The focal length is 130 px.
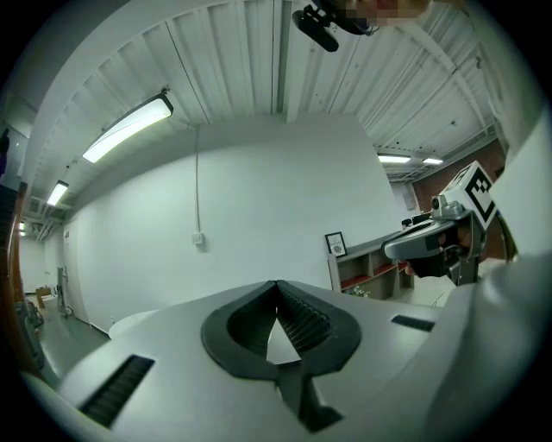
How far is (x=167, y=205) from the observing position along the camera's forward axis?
3.313 ft

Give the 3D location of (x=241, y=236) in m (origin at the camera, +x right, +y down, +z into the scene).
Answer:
(-0.277, 0.128, 0.997)

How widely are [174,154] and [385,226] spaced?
2324mm

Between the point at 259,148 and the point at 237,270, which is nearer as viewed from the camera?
the point at 237,270

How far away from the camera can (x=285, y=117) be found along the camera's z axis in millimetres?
1249

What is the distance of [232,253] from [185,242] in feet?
1.40

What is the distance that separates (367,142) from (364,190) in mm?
731

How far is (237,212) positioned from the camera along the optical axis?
1.03 metres

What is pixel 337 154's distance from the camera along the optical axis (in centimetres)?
118.7

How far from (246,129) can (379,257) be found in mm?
1844

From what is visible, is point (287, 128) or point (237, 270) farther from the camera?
point (287, 128)

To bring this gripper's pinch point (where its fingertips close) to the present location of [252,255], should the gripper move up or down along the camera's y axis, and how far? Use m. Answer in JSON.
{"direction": "down", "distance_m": 0.220}

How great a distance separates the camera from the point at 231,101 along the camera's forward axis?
3.312ft

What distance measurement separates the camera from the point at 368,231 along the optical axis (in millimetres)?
1064

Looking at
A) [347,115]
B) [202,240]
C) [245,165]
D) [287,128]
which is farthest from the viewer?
[347,115]

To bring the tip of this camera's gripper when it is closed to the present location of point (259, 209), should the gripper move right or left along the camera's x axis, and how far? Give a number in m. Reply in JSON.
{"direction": "left", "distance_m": 0.146}

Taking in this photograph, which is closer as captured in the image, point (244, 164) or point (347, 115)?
point (244, 164)

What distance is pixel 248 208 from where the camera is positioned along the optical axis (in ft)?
3.40

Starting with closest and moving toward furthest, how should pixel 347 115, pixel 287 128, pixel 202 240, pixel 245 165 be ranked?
pixel 202 240
pixel 245 165
pixel 287 128
pixel 347 115

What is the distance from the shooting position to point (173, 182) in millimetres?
1048

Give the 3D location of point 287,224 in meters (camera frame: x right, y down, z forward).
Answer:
(0.090, 0.034, 1.031)

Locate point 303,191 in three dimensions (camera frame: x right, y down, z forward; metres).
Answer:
(0.230, -0.245, 1.088)

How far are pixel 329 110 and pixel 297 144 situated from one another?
81.4 centimetres

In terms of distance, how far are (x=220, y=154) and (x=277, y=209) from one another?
766 mm

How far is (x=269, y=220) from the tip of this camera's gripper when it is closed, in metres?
0.92

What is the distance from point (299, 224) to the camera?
103.6 cm

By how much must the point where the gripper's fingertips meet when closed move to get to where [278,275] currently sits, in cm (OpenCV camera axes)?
(0.6, 38.0, 84.9)
